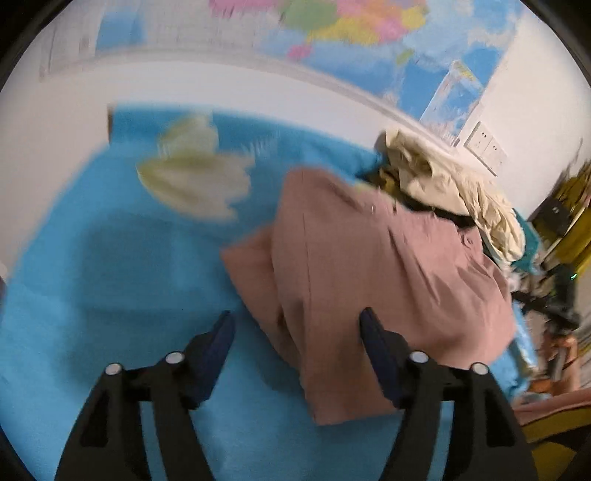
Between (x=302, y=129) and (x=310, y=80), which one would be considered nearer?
(x=310, y=80)

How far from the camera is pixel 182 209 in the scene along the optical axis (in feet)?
0.713

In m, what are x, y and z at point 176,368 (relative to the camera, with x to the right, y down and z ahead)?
(-0.042, 0.040, 0.064)

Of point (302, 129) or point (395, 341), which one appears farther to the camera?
point (302, 129)

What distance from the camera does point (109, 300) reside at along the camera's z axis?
0.126m

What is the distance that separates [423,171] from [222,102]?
376 millimetres

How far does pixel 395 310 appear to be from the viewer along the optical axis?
0.122 meters

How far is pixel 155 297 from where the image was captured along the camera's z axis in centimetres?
14.6

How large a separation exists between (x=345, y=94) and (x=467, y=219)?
0.357 m

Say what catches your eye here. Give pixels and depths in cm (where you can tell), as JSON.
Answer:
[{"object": "pink garment", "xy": [369, 266]}, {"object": "blue cloth", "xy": [110, 259], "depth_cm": 14.8}]

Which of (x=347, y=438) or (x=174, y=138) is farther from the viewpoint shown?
(x=174, y=138)

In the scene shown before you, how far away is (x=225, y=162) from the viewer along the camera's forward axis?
295 millimetres

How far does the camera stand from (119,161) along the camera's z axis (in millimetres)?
225

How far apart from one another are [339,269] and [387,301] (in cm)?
3.5

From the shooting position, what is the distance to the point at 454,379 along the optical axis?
6.0 centimetres

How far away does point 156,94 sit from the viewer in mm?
255

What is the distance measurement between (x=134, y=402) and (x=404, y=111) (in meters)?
0.529

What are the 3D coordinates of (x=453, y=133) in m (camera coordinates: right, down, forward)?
(0.375, -0.287, 0.387)
